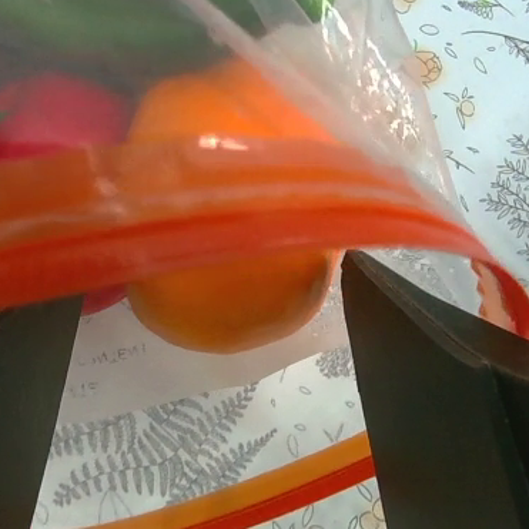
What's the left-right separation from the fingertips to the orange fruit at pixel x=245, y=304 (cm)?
Right: 0.9 cm
